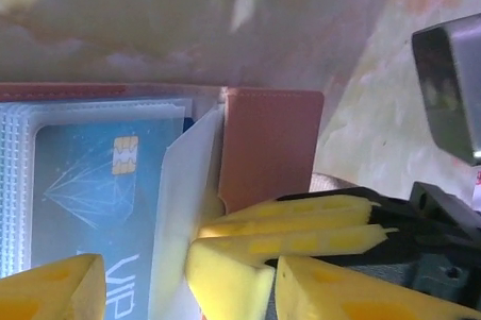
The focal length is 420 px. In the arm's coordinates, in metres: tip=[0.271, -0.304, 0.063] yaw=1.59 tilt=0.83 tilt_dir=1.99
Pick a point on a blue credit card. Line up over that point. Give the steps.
Blue credit card: pixel (84, 204)
Where the gripper would land: (105, 204)
Gap right in the picture ≈ -0.006 m
Gap up in the picture ≈ 0.002 m
Picture right, in the arm's axes = (cos(yaw), sin(yaw)) = (cos(1.59), sin(1.59)) = (-0.019, 1.000)
Picture up, in the arm's axes = (-sin(yaw), cos(yaw)) = (-1.000, -0.019)
Move = gap right × picture right + gap up × picture up = -0.006 × (-0.019, 1.000) + 0.002 × (-1.000, -0.019) = (-0.002, -0.006) m
Target = tip + move = (0.271, -0.304) + (-0.002, -0.006) = (0.269, -0.310) m
Length of the move = √((-0.002)² + (-0.006)²) = 0.006 m
Lined up to begin with (within 0.02 m)? 0.006 < 0.02, so yes
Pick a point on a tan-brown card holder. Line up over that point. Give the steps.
Tan-brown card holder: pixel (270, 140)
Where the gripper would land: (105, 204)
Gap right in the picture ≈ 0.079 m
Gap up in the picture ≈ 0.004 m
Picture right, in the arm's axes = (cos(yaw), sin(yaw)) = (cos(1.59), sin(1.59)) = (-0.019, 1.000)
Picture up, in the arm's axes = (-sin(yaw), cos(yaw)) = (-1.000, -0.019)
Move = gap right × picture right + gap up × picture up = 0.079 × (-0.019, 1.000) + 0.004 × (-1.000, -0.019) = (-0.006, 0.079) m
Target = tip + move = (0.271, -0.304) + (-0.006, 0.079) = (0.265, -0.225) m
Length of the move = √((-0.006)² + 0.079²) = 0.079 m
Lined up to begin with (within 0.02 m)? 0.079 ≥ 0.02, so no
